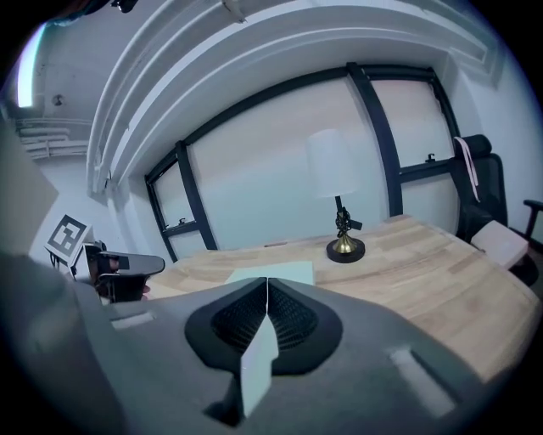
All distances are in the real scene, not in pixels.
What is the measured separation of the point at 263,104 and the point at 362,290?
46.20 inches

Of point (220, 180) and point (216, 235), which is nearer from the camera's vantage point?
point (220, 180)

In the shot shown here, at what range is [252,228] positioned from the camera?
106.6 cm

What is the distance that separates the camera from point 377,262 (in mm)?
278

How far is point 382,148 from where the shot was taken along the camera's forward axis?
608mm

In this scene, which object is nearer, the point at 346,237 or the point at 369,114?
the point at 346,237

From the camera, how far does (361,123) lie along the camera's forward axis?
0.64 meters

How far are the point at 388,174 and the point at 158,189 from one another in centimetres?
236.1

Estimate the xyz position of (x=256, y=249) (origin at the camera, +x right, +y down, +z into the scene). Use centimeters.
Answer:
(-7.0, 16.5, 62.3)

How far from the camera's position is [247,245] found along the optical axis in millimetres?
1126

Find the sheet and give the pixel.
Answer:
[284, 272]

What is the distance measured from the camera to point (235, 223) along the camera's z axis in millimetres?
1104

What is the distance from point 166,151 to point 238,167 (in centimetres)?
90.4

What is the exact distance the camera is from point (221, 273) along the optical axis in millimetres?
472

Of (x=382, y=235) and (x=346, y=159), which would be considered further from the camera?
(x=382, y=235)

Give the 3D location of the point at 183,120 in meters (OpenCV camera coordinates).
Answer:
(-0.675, -0.744, 0.743)

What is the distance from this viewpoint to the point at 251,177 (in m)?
0.96

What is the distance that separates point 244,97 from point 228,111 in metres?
0.17
